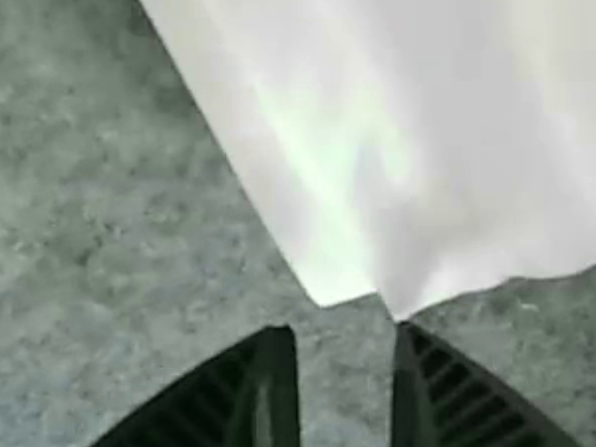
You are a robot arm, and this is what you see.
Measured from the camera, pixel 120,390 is 0.167 m away.
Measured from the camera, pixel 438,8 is 0.125 m away.
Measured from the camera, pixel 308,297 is 0.157 m away.
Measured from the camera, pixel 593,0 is 0.127 m away.
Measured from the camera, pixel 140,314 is 0.156 m away.
